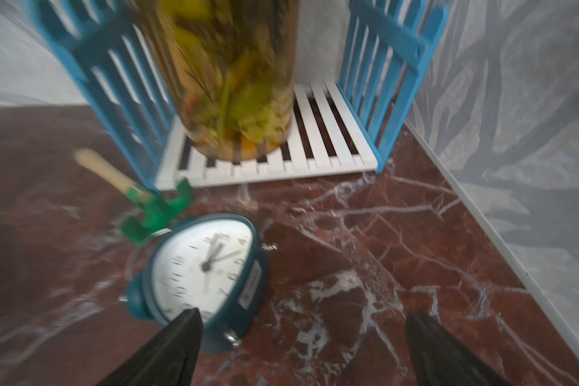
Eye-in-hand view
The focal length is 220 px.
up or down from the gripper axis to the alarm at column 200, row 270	down
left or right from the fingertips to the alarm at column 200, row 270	left
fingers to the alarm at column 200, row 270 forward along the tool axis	6 cm
